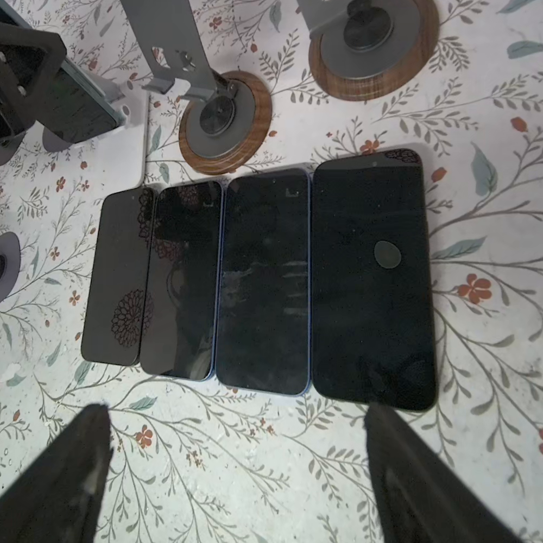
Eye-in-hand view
1. For this image, determine the depth of the black phone @ [185, 223]. Measure in centimetres. A rough figure will do. Answer in a sentence.
I'd say 31cm.
2. Is the black phone @ [185, 223] left or right of the gripper, and by how much? Measure in centimetres. A rough figure will do. Tell me briefly.
Maybe 4cm to the left.
